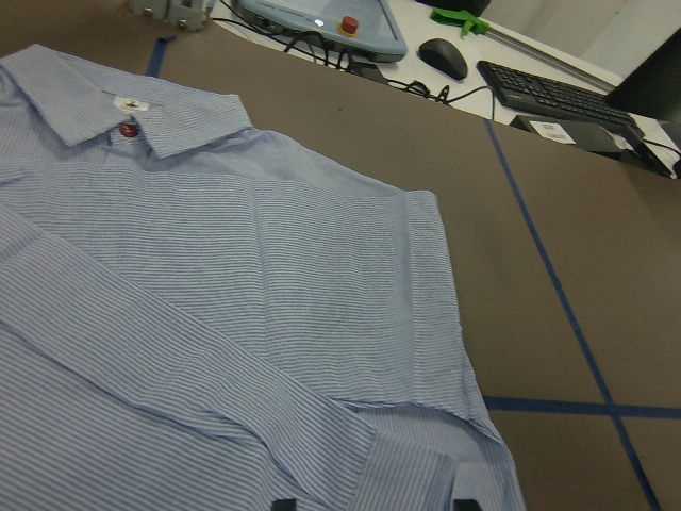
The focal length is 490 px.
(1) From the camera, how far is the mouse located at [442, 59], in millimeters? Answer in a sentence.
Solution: In this image, the depth of the mouse located at [442, 59] is roughly 936 mm.
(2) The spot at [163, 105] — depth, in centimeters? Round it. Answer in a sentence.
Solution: From the lens, the spot at [163, 105] is about 40 cm away.
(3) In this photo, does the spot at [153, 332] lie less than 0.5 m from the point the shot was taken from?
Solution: Yes.
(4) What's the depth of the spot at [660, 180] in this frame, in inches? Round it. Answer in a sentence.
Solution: The range from the camera to the spot at [660, 180] is 30 in.
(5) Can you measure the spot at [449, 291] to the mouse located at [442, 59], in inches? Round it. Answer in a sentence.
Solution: distance from the spot at [449, 291] to the mouse located at [442, 59] is roughly 27 in
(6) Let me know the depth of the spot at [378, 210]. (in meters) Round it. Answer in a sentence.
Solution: Relative to the camera, the spot at [378, 210] sits at a depth of 0.43 m.
